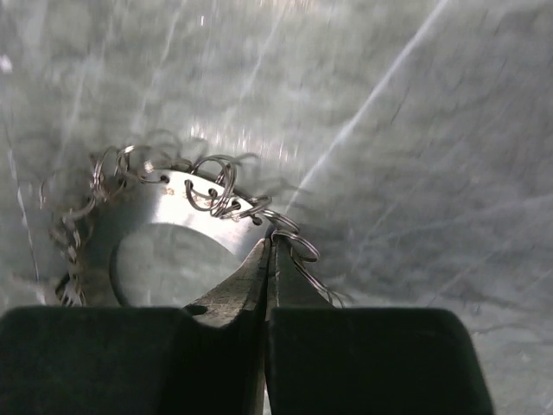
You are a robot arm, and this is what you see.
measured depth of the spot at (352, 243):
5.7 in
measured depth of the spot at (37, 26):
5.4 in
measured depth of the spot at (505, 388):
6.2 in
